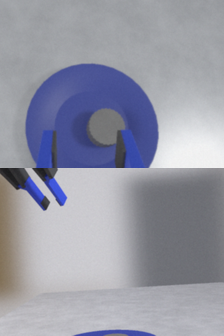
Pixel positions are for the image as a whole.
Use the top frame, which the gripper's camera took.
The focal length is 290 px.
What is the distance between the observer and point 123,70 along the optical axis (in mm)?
521

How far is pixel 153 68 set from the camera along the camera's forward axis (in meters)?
0.535

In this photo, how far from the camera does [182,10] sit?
1.964 feet

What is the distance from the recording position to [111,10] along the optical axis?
562 millimetres

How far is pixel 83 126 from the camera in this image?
18.23 inches

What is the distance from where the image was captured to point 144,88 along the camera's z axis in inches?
20.34
